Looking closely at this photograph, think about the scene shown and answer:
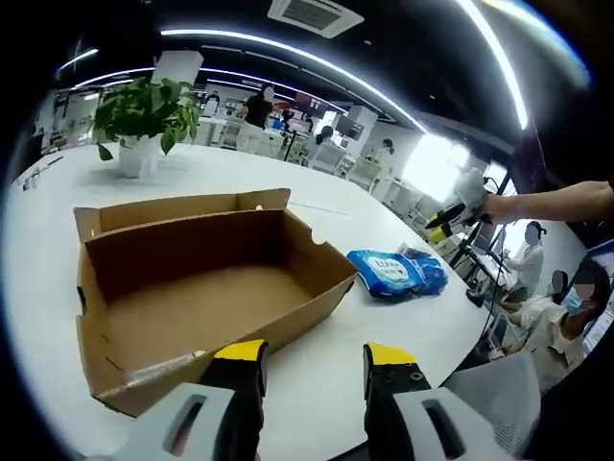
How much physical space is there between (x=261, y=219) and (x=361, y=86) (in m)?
5.033

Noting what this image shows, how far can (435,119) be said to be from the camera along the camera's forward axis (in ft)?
10.455

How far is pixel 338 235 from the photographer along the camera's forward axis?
0.520m

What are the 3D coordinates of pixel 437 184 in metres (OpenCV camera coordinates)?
(2.831, -1.520, 3.907)

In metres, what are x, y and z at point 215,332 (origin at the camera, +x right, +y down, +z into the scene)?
(-0.113, 0.092, 0.193)

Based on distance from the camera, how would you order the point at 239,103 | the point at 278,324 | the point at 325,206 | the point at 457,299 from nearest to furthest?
the point at 278,324, the point at 457,299, the point at 325,206, the point at 239,103

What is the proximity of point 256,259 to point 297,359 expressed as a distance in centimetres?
17.5

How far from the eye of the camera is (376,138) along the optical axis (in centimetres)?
507.7

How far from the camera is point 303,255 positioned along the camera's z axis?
0.980 ft

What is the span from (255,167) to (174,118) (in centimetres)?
43.3

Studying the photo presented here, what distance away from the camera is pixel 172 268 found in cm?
20.9

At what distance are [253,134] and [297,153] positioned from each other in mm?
681

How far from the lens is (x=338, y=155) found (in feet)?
10.059

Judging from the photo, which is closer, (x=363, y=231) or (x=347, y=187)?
(x=363, y=231)

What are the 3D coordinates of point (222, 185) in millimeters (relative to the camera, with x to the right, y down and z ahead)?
(-268, -184, 513)

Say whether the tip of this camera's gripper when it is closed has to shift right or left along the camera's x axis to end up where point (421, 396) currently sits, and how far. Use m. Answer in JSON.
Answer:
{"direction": "right", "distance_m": 0.042}

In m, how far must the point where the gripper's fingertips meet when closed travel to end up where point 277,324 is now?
0.037

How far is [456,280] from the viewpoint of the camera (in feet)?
2.064

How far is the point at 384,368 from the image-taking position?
78 mm

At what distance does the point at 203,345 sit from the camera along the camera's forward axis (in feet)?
0.576

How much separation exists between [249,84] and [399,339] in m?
6.425

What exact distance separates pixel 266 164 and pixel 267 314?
80.1 cm

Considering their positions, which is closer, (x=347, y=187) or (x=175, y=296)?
(x=175, y=296)

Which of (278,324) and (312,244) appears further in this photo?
(312,244)

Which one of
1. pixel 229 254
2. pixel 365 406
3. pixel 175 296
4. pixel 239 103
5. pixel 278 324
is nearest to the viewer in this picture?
pixel 278 324

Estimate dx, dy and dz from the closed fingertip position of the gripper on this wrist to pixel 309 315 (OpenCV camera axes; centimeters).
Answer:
(-0.4, 1.7, 7.7)

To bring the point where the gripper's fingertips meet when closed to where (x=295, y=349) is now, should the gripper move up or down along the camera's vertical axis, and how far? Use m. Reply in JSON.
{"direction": "down", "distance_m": 0.068}
